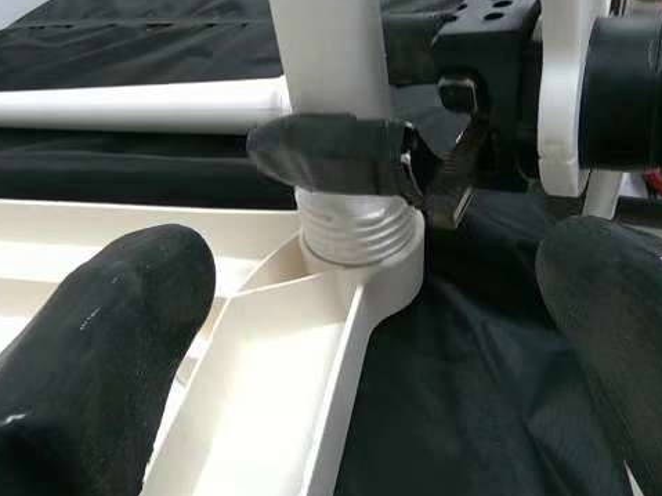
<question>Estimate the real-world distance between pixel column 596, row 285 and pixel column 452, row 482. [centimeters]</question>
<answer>roughly 12.6 cm</answer>
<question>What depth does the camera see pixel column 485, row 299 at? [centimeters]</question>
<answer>Somewhere near 24.7 cm.</answer>
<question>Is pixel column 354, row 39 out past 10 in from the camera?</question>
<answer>Nope.</answer>
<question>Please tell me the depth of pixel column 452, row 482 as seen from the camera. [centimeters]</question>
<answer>That's 18.6 cm.</answer>
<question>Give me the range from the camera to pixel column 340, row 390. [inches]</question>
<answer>About 7.6 in.</answer>
